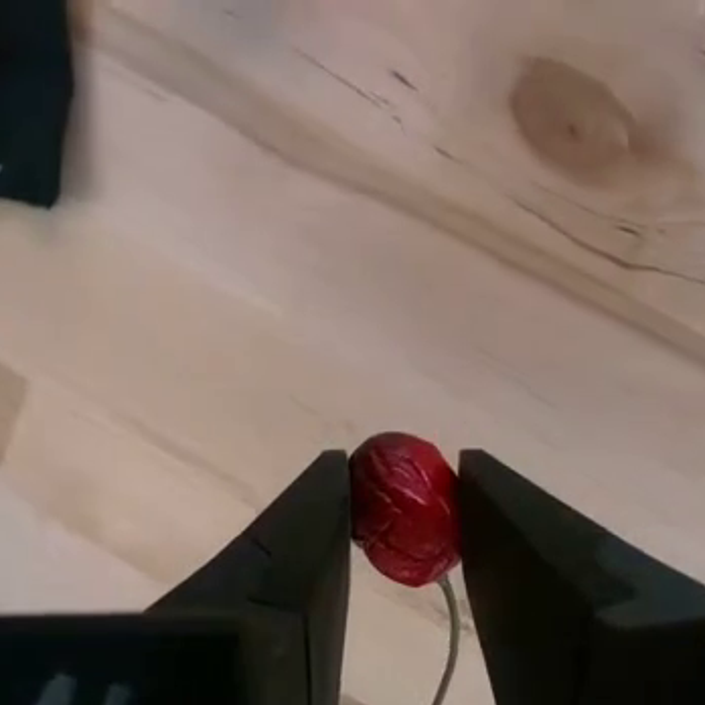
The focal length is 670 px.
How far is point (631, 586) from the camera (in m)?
0.062
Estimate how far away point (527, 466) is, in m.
0.152
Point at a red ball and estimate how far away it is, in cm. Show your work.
Pixel: (402, 475)
Edge pixels: (400, 434), (408, 583)
Size in pixels = √((408 - 400)² + (583 - 434)²) = 149 px
True size ≈ 2.2 cm
Distance = focal length · true size / size in pixels = 670 · 2.2 / 149 = 9.9 cm
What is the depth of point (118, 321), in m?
0.163
